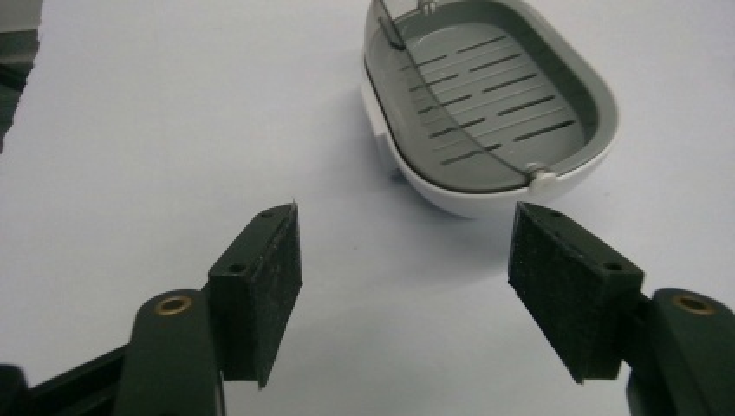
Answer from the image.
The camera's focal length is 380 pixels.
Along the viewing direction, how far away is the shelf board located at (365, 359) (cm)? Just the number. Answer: Not in frame.
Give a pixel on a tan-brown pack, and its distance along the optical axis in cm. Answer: No tan-brown pack in view.
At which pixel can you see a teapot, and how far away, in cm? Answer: No teapot in this image.
